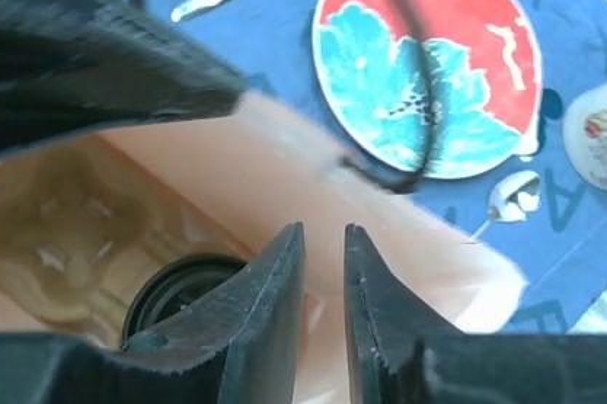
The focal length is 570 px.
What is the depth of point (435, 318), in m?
0.087
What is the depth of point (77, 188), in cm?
38.2
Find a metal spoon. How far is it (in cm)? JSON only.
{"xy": [514, 196], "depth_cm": 49.9}
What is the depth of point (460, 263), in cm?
21.0
